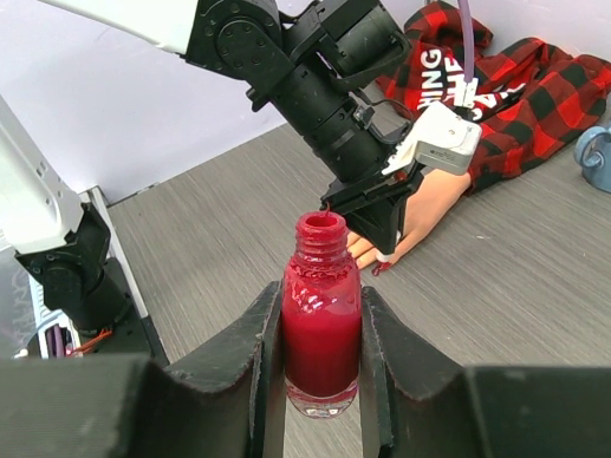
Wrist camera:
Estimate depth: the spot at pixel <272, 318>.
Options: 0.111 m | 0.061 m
0.111 m
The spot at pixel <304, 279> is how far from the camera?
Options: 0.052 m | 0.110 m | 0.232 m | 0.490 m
0.110 m
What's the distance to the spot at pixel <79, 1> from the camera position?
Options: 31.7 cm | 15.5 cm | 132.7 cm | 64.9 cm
31.7 cm
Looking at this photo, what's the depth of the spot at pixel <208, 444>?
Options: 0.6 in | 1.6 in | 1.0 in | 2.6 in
1.6 in
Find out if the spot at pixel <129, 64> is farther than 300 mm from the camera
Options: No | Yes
Yes
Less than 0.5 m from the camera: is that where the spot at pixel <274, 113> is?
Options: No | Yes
No
